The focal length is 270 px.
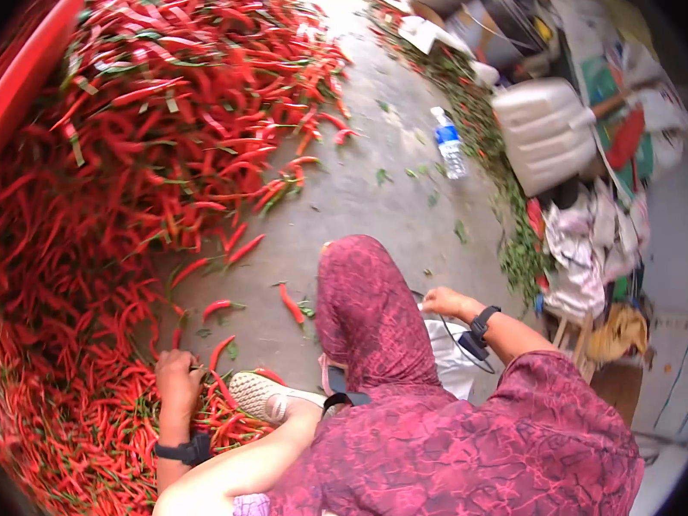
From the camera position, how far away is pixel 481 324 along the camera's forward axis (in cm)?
40.9

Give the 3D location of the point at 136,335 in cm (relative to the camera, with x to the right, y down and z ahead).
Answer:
(-38.9, 14.2, 36.6)

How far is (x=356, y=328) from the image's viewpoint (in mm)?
420

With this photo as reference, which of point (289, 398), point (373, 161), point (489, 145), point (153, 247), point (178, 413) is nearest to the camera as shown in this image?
point (178, 413)

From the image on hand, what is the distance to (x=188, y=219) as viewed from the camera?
37.2cm

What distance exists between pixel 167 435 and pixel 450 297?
1.846 ft

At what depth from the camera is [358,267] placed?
0.422 m

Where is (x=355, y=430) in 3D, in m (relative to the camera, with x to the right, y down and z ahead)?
(0.012, 0.157, 0.203)

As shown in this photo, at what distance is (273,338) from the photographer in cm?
48.8

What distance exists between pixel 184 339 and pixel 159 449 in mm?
227

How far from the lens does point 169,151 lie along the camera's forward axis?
30.9 cm

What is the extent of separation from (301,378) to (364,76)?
74.4 cm

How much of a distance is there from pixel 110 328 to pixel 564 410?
25.41 inches

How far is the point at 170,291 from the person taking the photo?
410 millimetres

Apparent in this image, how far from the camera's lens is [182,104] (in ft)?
0.899

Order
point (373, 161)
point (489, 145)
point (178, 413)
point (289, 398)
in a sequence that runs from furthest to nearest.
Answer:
point (489, 145)
point (373, 161)
point (289, 398)
point (178, 413)

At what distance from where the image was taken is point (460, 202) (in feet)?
2.321

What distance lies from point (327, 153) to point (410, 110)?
298 millimetres

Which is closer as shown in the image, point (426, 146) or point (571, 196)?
point (426, 146)

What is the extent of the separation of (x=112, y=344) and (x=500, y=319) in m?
0.714

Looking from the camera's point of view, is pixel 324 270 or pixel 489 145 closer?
pixel 324 270

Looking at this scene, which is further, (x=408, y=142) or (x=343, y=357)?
(x=408, y=142)

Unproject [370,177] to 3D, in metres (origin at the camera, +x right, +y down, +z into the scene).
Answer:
(0.060, -0.183, 0.578)
